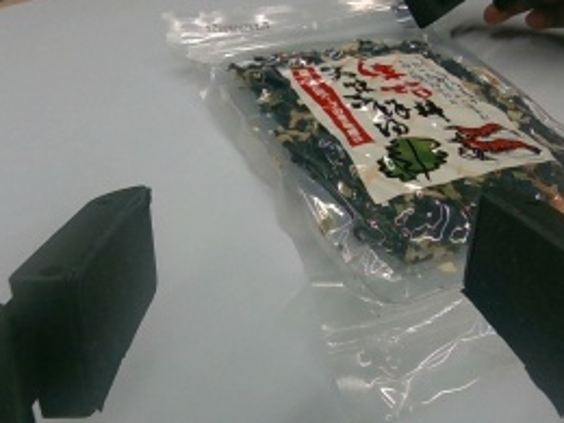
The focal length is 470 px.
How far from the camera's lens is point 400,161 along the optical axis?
211 mm

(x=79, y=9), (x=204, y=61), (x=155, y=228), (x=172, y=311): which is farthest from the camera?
(x=79, y=9)

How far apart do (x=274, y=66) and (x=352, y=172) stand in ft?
0.35

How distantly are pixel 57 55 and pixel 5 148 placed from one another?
11.1 cm

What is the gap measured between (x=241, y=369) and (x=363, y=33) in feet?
0.94

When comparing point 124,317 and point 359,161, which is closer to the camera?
point 124,317

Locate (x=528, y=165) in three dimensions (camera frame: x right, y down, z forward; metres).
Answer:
(0.113, -0.021, 0.216)

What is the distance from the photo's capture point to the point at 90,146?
0.24 m

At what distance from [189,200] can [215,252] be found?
35 mm

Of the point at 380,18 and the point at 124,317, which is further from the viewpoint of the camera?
the point at 380,18

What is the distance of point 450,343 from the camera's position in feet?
0.53

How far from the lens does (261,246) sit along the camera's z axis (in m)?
0.19

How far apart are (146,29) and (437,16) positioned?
0.21m

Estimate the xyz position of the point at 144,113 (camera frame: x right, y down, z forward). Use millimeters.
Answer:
(-77, -55, 266)

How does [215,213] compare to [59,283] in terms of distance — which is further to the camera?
[215,213]

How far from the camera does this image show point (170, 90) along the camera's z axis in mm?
289

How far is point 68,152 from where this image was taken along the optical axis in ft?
0.77

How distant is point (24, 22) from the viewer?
14.01 inches

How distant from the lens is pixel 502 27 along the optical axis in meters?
0.40

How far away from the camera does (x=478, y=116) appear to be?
0.24 meters

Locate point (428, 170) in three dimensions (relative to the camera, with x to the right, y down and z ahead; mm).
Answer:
(64, -18, 208)

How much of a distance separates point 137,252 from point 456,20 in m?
0.40

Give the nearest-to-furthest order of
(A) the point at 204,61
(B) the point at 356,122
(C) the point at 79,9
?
1. (B) the point at 356,122
2. (A) the point at 204,61
3. (C) the point at 79,9
